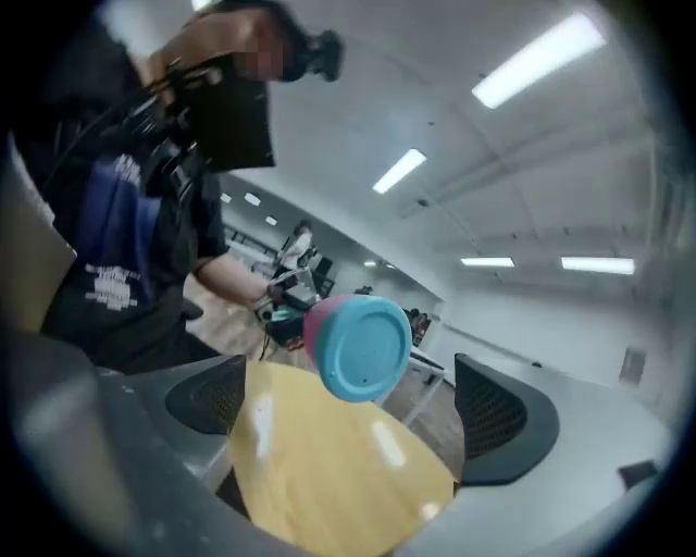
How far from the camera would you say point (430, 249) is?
5.529m

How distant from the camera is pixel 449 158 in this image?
2433 mm

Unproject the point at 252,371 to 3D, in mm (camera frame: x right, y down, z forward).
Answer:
(-227, 226, 336)

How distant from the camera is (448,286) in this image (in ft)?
19.632

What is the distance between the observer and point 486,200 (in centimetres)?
266.4

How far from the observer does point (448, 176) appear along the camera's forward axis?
2.825 m

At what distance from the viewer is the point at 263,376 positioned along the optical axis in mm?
343

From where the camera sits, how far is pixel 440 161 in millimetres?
2610

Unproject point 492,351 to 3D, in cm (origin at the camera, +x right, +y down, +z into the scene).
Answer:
(418.1, 211.1, 355.9)

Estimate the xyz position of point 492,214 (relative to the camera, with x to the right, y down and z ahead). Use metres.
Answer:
(3.303, -1.444, 2.862)

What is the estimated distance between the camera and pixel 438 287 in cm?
581.8

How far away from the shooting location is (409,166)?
2.221 metres

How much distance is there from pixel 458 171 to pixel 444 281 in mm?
4321
